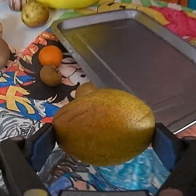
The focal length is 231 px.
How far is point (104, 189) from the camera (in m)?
0.18
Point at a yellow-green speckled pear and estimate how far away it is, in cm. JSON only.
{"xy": [103, 130], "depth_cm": 12.3}
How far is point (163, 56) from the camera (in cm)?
37.5
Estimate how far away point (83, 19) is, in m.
0.44
